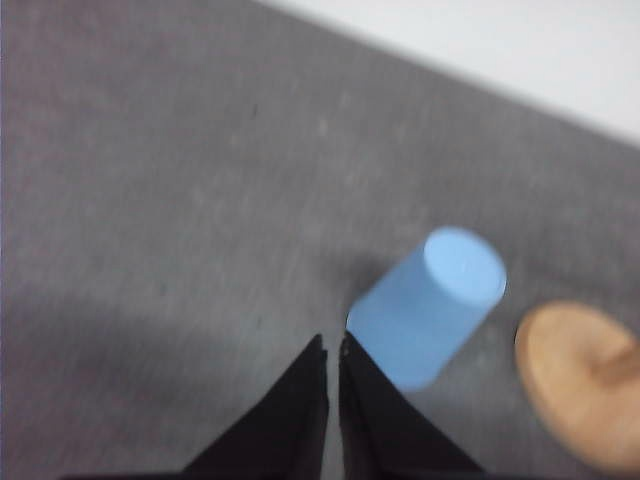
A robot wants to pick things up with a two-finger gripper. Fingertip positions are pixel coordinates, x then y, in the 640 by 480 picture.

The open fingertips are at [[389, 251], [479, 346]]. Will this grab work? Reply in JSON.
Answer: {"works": true}

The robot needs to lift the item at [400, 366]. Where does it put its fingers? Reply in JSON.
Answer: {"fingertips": [[388, 254], [487, 340]]}

